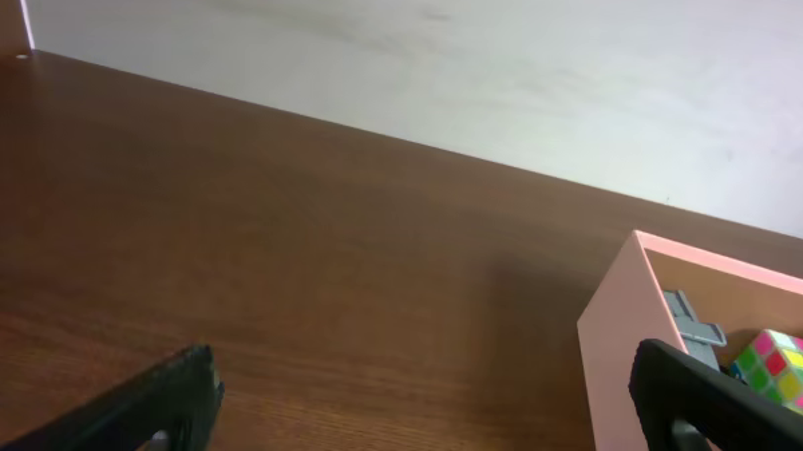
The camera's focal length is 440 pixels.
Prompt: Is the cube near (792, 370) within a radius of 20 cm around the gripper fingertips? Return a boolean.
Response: false

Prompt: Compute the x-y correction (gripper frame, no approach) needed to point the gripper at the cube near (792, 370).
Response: right 24.1 cm, down 14.8 cm

